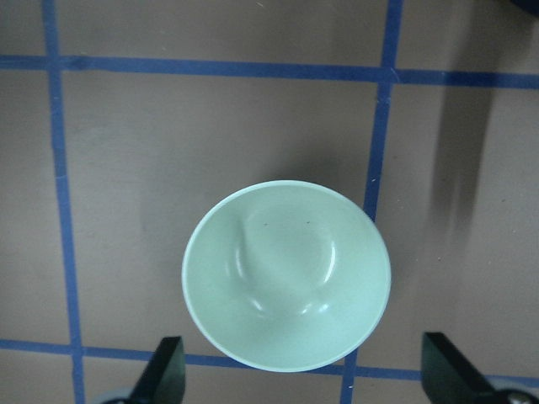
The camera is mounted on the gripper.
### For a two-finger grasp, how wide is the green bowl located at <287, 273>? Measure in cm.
13.3 centimetres

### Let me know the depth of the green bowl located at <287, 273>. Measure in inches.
12.1 inches

